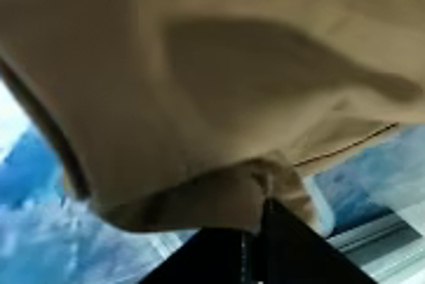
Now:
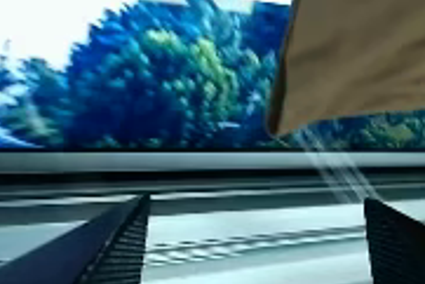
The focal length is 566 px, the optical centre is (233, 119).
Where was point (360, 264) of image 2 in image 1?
out of view
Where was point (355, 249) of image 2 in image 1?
out of view
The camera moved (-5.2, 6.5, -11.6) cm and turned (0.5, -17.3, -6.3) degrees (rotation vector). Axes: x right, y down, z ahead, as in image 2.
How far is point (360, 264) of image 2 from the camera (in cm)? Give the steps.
Match in image 1: out of view, so can't triangulate
Depth ≈ 44.2 cm
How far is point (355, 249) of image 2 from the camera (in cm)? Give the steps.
Match in image 1: out of view, so can't triangulate
Depth ≈ 42.7 cm
